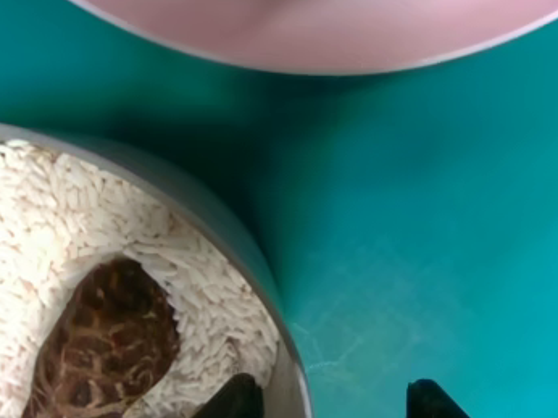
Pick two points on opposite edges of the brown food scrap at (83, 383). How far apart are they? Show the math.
Real size: about 2.3 cm
Endpoints: (37, 358), (127, 408)
Apparent size = sqrt((127 - 37)^2 + (408 - 358)^2) = 103 px
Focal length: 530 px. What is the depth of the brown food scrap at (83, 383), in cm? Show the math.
Distance from the camera = focal length * real size / apparent size = 530 * 2.3 / 103 = 11.8 cm
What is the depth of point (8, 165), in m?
0.113
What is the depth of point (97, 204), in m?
0.116
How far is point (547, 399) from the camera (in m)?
0.157
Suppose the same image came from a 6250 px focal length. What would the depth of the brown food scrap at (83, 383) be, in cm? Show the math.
Distance from the camera = focal length * real size / apparent size = 6250 * 2.3 / 103 = 139.6 cm
